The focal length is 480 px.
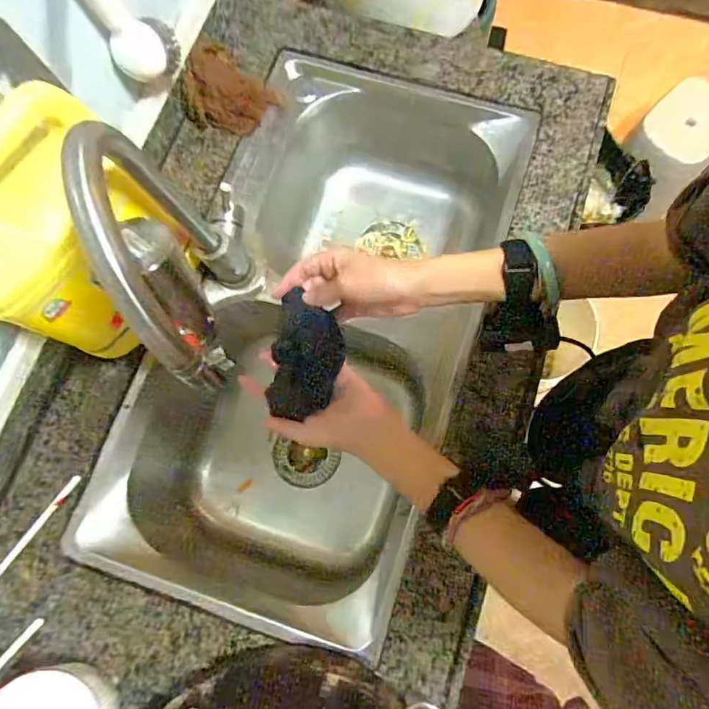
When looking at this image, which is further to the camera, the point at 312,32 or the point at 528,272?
the point at 312,32

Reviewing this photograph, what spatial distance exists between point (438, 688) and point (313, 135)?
29.75 inches

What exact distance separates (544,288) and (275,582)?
0.488 meters

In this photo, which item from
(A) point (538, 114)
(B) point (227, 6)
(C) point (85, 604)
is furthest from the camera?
(B) point (227, 6)

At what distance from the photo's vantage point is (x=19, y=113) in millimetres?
434

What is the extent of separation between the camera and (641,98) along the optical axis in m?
1.989

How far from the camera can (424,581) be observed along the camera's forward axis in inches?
21.38

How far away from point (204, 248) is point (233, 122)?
9.93 inches

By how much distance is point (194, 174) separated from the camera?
27.94 inches

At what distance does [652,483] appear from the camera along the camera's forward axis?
0.844ft

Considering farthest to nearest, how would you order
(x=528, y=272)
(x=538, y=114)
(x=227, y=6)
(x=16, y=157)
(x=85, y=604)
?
1. (x=227, y=6)
2. (x=538, y=114)
3. (x=85, y=604)
4. (x=16, y=157)
5. (x=528, y=272)

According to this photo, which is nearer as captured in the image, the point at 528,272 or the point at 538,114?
the point at 528,272

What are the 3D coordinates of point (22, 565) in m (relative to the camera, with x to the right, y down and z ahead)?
(-0.387, 0.250, 0.608)

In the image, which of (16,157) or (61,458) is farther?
(61,458)

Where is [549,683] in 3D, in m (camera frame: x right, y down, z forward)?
(0.217, 0.363, 0.507)

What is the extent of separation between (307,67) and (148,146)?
27.0cm

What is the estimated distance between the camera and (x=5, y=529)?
2.077ft

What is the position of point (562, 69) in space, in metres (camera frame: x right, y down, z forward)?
(0.314, -0.425, 0.702)

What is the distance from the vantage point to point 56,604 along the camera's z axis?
596 mm

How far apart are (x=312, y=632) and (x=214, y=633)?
0.358ft

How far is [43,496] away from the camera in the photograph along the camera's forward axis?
0.627 meters

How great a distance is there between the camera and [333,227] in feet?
2.932

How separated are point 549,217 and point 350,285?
1.224 ft
